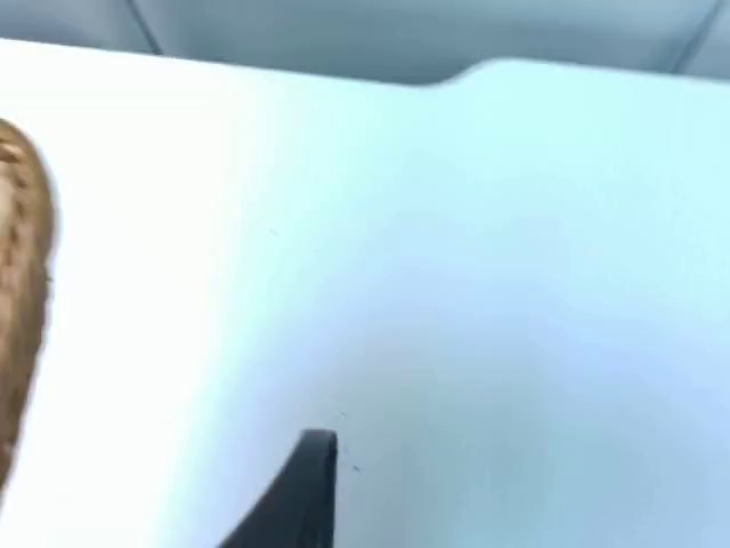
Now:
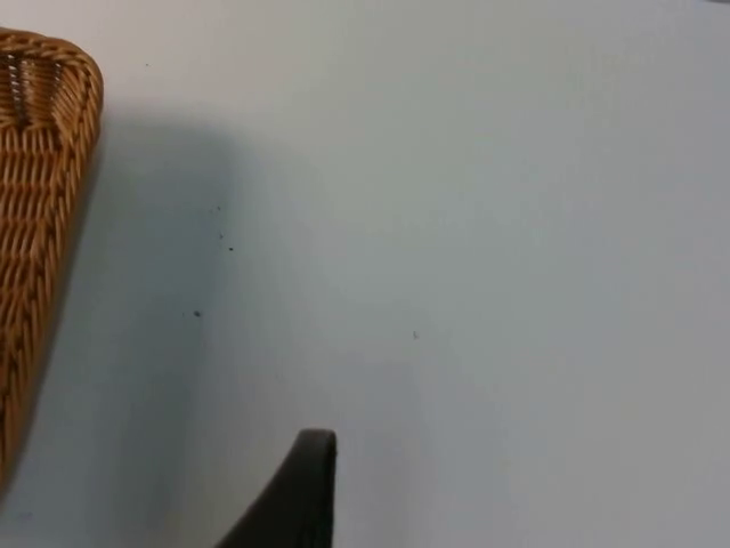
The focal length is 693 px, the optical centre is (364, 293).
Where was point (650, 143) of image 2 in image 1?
out of view
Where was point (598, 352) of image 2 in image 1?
out of view
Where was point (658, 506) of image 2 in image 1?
out of view
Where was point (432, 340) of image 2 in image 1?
out of view
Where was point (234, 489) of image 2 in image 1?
out of view
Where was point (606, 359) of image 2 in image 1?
out of view
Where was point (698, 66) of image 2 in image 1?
out of view
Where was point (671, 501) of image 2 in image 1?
out of view
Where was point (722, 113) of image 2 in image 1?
out of view
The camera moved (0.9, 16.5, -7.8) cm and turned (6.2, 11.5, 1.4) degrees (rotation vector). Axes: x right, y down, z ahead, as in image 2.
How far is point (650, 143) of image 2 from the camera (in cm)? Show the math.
In image 1: out of view, so can't triangulate
Depth by eye ≈ 51.2 cm
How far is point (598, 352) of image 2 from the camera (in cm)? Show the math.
In image 1: out of view, so can't triangulate
Depth by eye ≈ 44.7 cm
